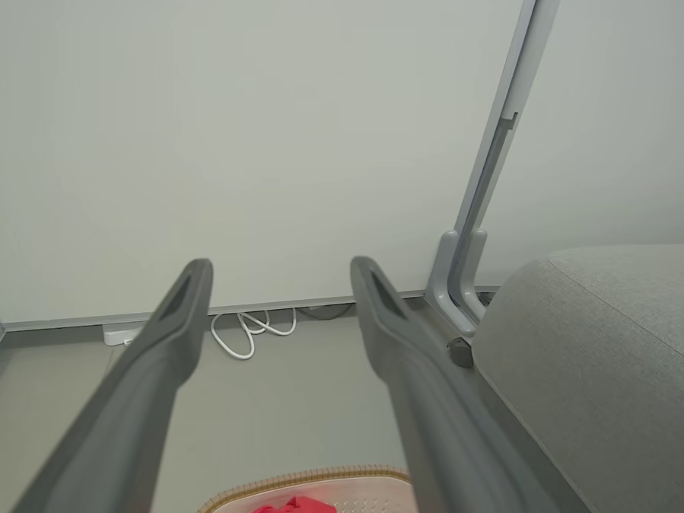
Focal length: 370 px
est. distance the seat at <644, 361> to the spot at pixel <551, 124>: 0.551 m
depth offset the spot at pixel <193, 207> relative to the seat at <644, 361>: 0.195 m
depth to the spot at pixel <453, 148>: 0.770 m
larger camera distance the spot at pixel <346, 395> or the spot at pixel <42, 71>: The spot at pixel <346, 395>
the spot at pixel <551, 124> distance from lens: 0.817 m
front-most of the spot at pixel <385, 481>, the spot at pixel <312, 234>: The spot at pixel <385, 481>
